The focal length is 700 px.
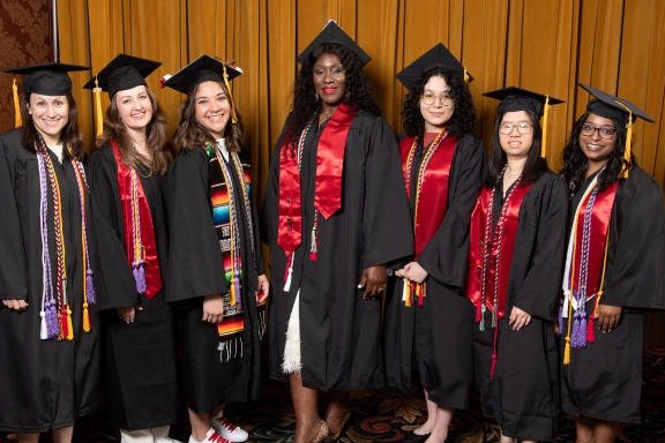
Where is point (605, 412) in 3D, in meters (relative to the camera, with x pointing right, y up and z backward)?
(1.06, -0.74, -2.70)

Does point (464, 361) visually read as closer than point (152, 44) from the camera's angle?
Yes

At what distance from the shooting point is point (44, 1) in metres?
4.28

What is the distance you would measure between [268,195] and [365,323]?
0.71m

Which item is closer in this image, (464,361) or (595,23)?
(464,361)

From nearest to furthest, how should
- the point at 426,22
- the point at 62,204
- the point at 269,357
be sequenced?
the point at 62,204 → the point at 269,357 → the point at 426,22

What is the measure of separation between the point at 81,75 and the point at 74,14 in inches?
12.8

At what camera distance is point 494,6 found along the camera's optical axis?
3.76 metres

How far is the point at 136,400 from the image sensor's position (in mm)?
2901

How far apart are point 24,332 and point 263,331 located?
993 mm

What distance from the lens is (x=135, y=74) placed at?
2803 mm

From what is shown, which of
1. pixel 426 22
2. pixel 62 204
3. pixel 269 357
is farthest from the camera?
pixel 426 22

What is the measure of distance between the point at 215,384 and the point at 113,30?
203 centimetres

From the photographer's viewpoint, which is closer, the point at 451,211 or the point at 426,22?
the point at 451,211

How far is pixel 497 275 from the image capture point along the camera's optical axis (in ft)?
9.02

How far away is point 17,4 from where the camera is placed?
13.3 ft

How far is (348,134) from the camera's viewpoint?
2906 millimetres

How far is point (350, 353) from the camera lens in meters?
2.94

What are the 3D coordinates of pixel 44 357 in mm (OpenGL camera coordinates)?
(-1077, -507, -2576)

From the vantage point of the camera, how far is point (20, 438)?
2.73 metres

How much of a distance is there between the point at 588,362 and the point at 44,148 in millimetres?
2227

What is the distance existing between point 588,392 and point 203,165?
1.77 meters

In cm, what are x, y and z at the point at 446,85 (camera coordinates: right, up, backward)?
(47, 56, -293)
